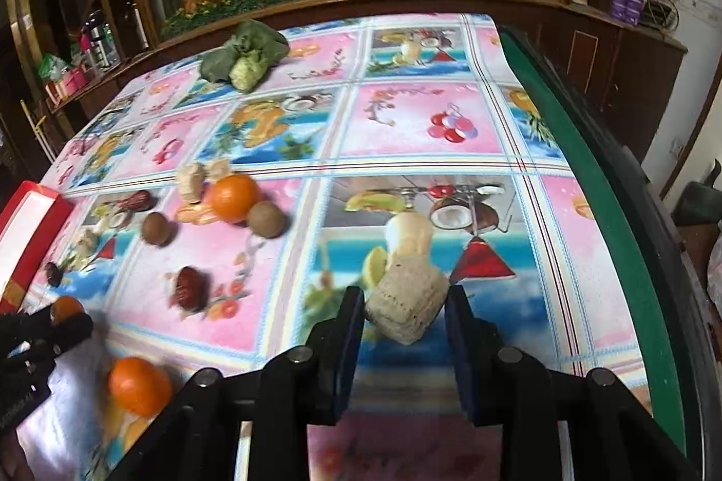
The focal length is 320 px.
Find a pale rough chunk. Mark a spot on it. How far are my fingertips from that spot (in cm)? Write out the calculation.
Where the fingertips would meet: pixel (404, 304), depth ≈ 12.9 cm
Pale rough chunk: pixel (410, 294), depth ≈ 10.6 cm
Forward = object depth - fingertip depth = 10.6 - 12.9 = -2.3 cm
Right of the fingertips ≈ 0.2 cm
Down from the fingertips ≈ -1.0 cm
Distance = sqrt(forward^2 + right^2 + down^2) = sqrt((-2.3)^2 + 0.2^2 + (-1.0)^2) = 2.5 cm
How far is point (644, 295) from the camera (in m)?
0.14
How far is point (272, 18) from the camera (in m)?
0.96
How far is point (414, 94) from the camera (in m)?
0.30
